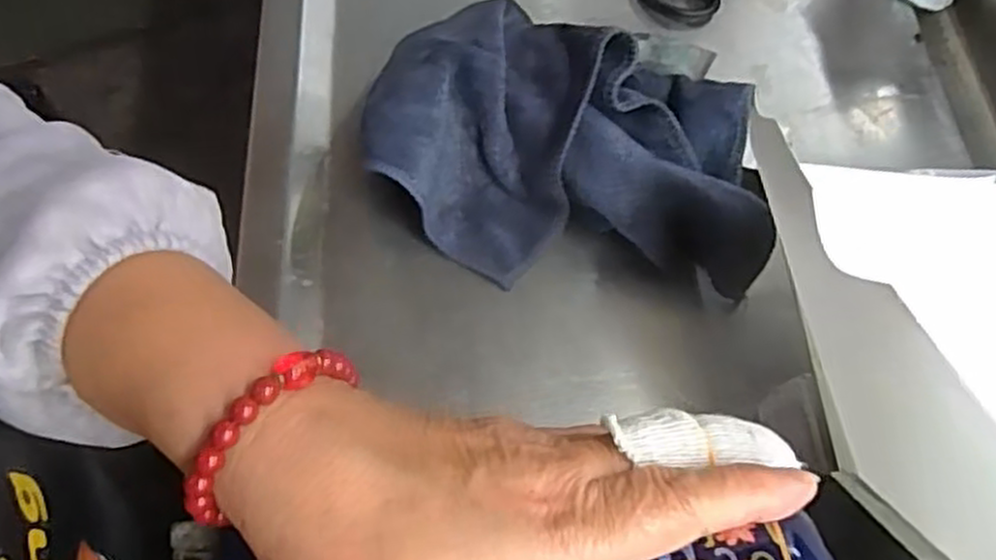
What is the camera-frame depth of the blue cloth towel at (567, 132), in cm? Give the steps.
Edge pixels: (360, 115), (776, 240)
Actual size parallel to the image plane ≈ 23.3 cm
Size in the image = √((776 − 360)² + (240 − 115)²) = 434 px
Focal length ≈ 770 px
Distance = focal length × actual size / size in the image = 770 × 23.3 / 434 = 41.3 cm
